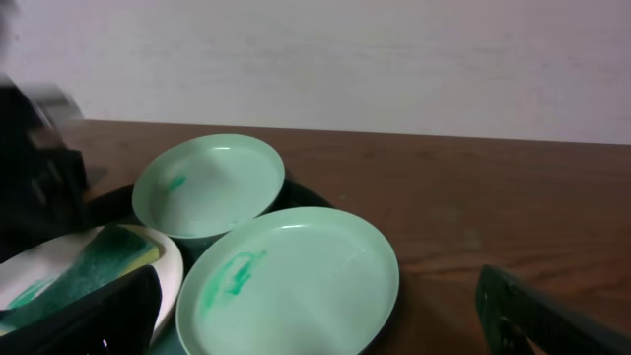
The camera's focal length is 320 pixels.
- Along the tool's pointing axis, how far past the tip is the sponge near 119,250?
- approx. 17.0 centimetres
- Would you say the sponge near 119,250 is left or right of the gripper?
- left
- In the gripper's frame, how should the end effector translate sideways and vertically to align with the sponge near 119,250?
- left: 18.3 centimetres and down: 11.7 centimetres
